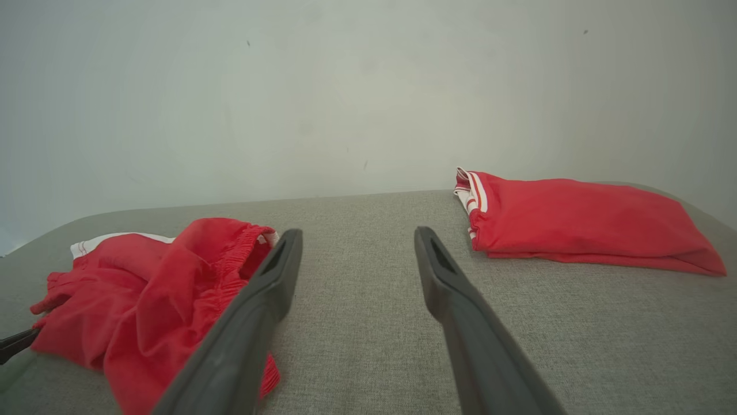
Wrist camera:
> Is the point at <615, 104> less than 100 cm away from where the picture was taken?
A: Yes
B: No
A
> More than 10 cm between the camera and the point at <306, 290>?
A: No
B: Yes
B
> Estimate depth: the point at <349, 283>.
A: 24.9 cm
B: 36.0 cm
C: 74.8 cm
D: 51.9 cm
A
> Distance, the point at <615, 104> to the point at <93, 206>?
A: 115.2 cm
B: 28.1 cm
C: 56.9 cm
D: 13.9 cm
A
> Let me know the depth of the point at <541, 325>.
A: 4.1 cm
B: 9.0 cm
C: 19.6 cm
C
